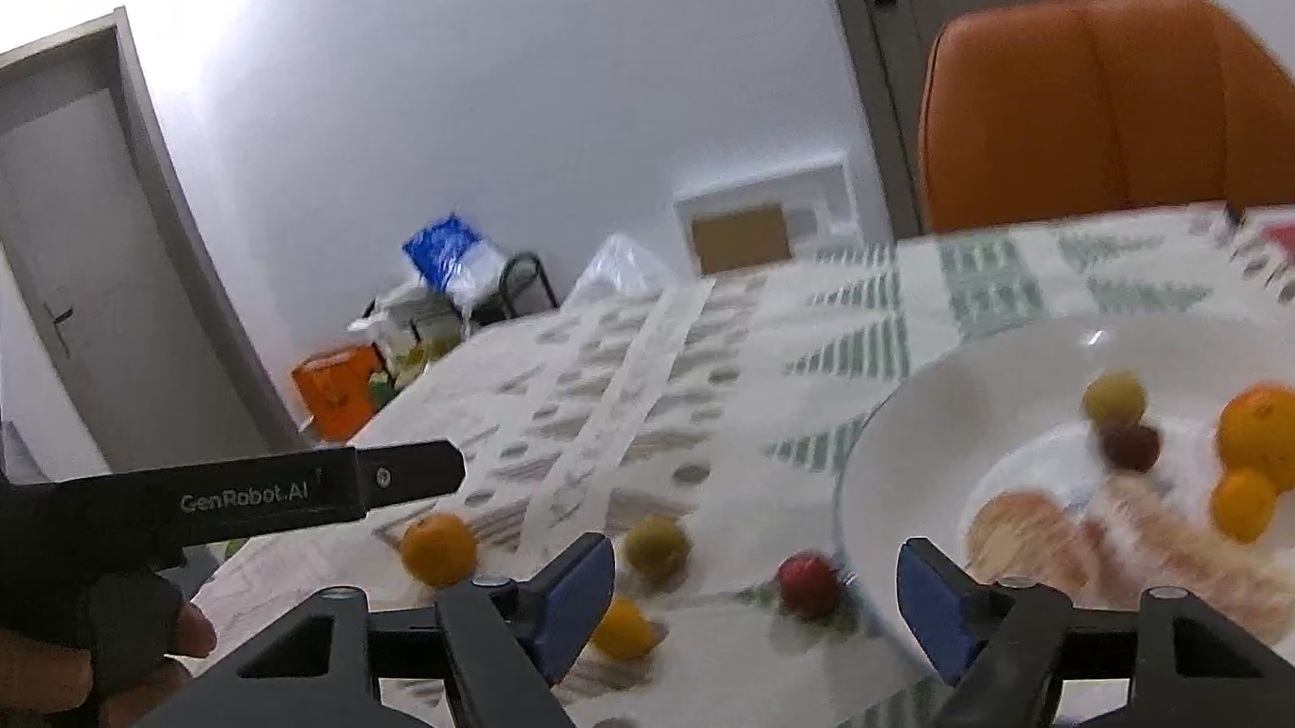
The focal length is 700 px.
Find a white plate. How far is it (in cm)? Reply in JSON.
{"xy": [990, 419], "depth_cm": 28.2}
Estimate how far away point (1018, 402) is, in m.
0.285
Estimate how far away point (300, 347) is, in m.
2.389
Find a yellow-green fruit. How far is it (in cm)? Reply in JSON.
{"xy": [655, 546], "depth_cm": 27.5}
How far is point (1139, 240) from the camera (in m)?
0.421
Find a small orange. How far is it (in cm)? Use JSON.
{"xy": [1267, 427], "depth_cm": 19.4}
